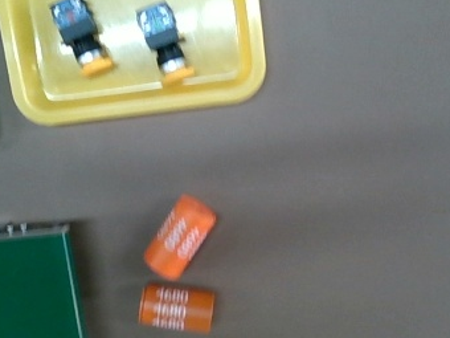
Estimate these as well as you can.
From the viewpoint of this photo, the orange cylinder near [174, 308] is 0.568 meters away.
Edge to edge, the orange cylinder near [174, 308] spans 0.046 meters.
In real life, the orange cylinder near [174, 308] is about 0.081 meters long.
